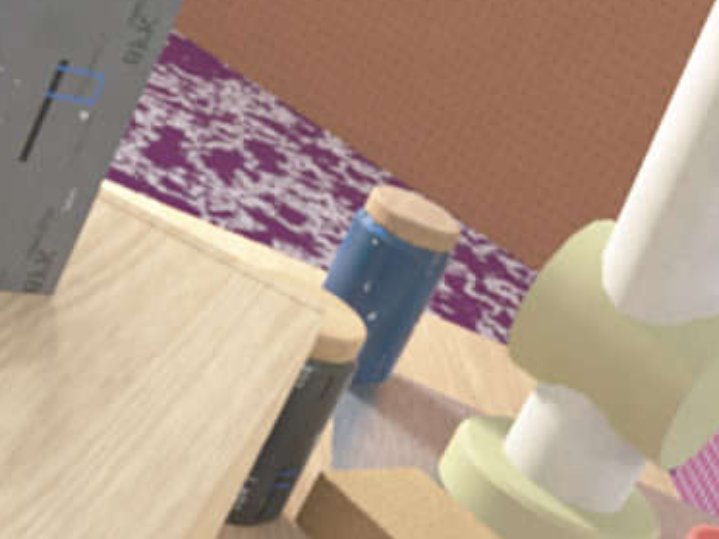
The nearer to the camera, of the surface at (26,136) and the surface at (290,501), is the surface at (26,136).
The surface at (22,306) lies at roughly 75.1 centimetres from the camera.
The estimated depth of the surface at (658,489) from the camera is 139.8 centimetres.
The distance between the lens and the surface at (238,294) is 87.1 centimetres.
